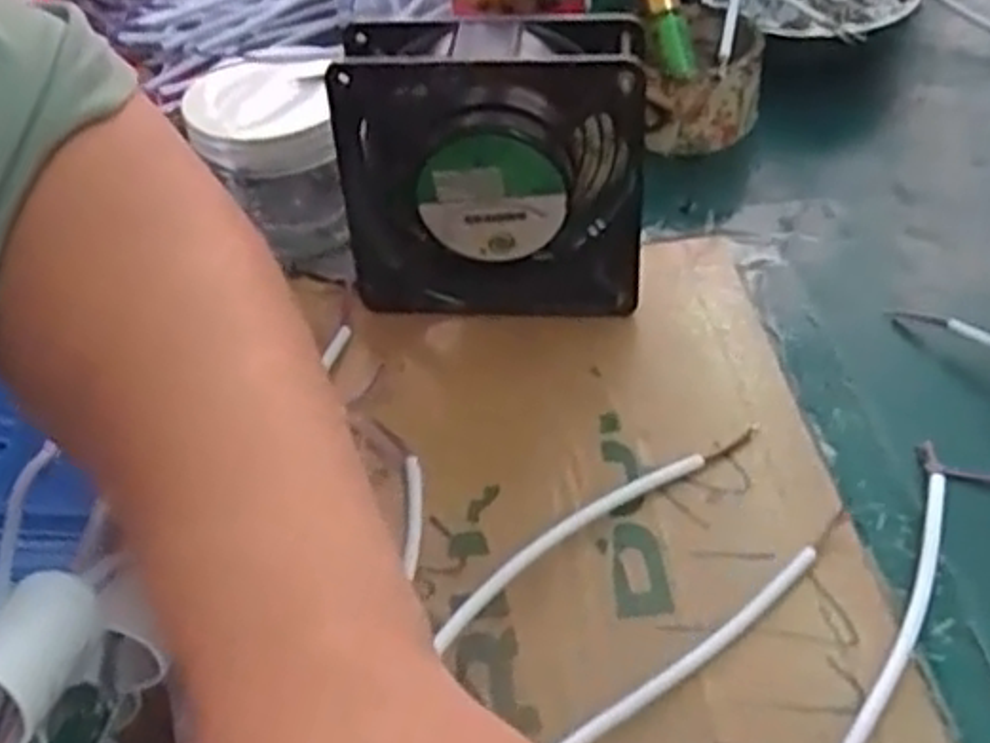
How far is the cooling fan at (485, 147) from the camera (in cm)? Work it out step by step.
Opposite edges: (336, 165), (644, 165)
Physical size ≈ 12.8 cm
Apparent size = 644 - 336 = 308 px
Focal length ≈ 1110 px
Distance from the camera = focal length * physical size / apparent size = 1110 * 12.8 / 308 = 46.1 cm
